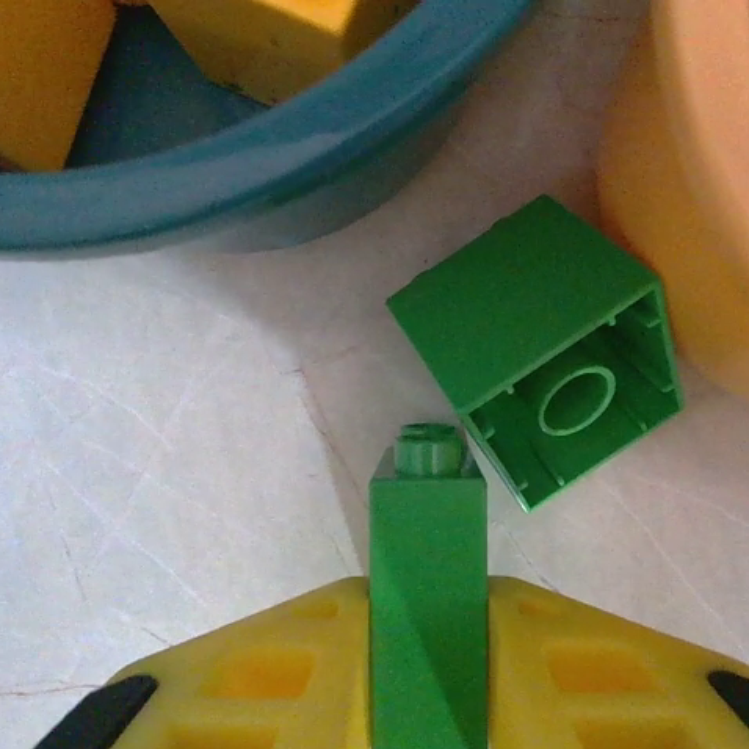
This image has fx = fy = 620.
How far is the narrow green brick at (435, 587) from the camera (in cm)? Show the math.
Actual span ~ 1.5 cm
Opposite edges: (370, 587), (486, 587)
Apparent span = 486 - 370 = 116 px
Depth = focal length * actual span / apparent span = 620 * 1.5 / 116 = 8.0 cm
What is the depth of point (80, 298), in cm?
11.2
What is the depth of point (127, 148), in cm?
10.7
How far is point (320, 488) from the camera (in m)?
0.112
